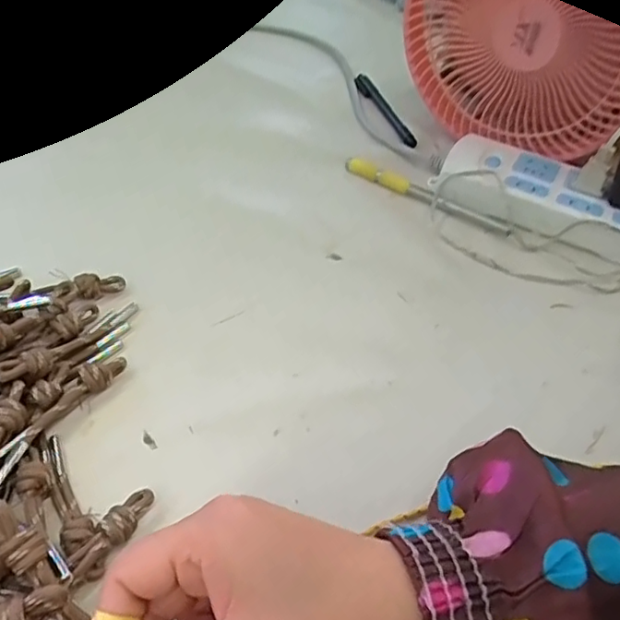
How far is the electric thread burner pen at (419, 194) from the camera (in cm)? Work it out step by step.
Opposite edges: (346, 161), (509, 232)
Actual span across the view ≈ 14.7 cm
Apparent span = √((509 - 346)² + (232 - 161)²) = 178 px
Focal length ≈ 590 px
Depth = focal length × actual span / apparent span = 590 × 14.7 / 178 = 48.7 cm
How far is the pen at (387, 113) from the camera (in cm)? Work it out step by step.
Opposite edges: (356, 75), (414, 148)
Actual span across the view ≈ 9.3 cm
Apparent span = √((414 - 356)² + (148 - 75)²) = 93 px
Depth = focal length × actual span / apparent span = 590 × 9.3 / 93 = 59.0 cm
